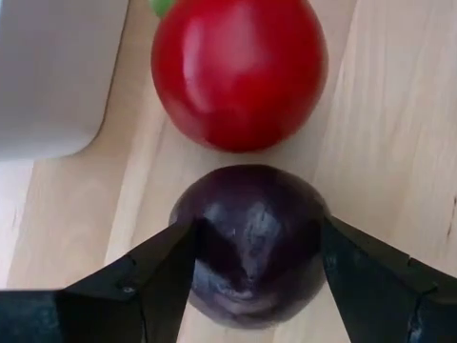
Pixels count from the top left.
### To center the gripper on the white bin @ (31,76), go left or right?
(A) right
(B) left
B

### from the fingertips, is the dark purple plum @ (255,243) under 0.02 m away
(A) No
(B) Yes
B

